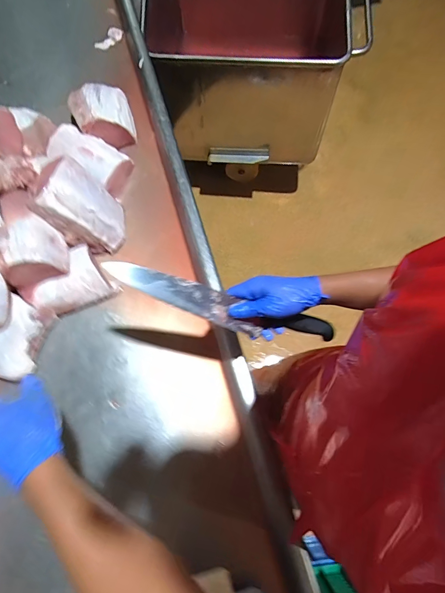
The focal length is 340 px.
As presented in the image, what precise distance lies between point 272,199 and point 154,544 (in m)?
1.66

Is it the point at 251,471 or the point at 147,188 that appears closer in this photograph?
the point at 251,471

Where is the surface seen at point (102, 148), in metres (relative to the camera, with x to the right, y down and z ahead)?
(-0.258, -0.318, 0.745)

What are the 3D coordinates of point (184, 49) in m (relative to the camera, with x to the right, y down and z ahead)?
(-0.191, -1.259, 1.772)

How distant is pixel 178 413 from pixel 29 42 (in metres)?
1.02

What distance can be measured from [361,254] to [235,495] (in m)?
1.44

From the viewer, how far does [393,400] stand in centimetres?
22.1

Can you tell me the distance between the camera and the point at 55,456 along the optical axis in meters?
0.33

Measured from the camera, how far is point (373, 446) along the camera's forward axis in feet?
0.76

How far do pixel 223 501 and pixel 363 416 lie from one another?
0.44 meters

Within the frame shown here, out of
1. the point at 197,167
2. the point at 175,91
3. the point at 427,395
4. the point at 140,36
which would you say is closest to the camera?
the point at 427,395

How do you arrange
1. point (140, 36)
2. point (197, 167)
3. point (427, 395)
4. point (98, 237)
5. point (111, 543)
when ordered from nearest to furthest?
point (427, 395), point (111, 543), point (98, 237), point (140, 36), point (197, 167)

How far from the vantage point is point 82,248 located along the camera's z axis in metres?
0.68

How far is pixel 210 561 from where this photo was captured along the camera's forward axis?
538 mm

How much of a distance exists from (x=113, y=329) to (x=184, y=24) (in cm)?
164.0

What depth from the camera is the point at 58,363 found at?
0.65 meters

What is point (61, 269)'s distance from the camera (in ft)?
2.08

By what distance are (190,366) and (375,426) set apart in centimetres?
44.9

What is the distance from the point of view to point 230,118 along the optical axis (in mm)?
1360

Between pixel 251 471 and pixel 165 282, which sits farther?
pixel 251 471

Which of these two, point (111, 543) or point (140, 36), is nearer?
point (111, 543)

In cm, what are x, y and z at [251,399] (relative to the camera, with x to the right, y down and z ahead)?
(5.3, 19.1, 61.5)

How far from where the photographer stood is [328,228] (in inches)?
68.85
